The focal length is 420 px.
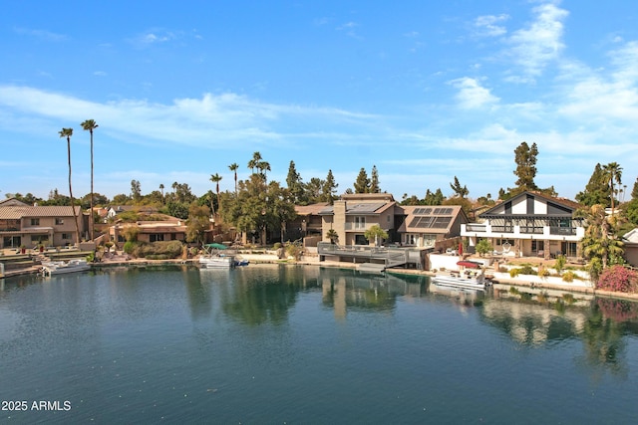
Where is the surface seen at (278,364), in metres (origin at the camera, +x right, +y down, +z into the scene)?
(-2.44, 9.21, 25.45)

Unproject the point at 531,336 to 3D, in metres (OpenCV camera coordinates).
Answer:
(15.18, 8.89, 30.08)

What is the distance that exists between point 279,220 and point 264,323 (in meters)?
39.4

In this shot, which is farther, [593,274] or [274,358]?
[593,274]

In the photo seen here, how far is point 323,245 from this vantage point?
6325cm

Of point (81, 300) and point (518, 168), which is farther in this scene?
point (518, 168)

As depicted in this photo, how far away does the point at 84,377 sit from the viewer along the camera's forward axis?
77.6 feet

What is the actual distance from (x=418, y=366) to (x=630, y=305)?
956 inches

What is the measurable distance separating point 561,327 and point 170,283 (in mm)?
40419

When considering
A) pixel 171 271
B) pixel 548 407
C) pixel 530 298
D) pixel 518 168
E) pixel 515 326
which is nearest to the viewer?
pixel 548 407

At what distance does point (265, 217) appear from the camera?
7069 cm

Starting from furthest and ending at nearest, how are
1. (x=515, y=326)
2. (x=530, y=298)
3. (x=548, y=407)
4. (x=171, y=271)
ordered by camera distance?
1. (x=171, y=271)
2. (x=530, y=298)
3. (x=515, y=326)
4. (x=548, y=407)

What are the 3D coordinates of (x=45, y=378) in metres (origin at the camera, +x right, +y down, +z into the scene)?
(-15.28, 9.30, 23.55)

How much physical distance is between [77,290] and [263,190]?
34.1 meters

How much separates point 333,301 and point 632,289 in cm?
2763

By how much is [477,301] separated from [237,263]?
35.6 m

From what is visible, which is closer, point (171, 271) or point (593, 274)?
point (593, 274)

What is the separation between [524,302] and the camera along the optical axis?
39.0m

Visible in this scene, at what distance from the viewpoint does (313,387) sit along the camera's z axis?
22344 millimetres

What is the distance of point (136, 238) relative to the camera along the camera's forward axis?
70.0 metres

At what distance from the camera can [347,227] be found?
65812 millimetres

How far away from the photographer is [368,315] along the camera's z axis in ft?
119

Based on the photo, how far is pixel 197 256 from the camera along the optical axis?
68.4 metres
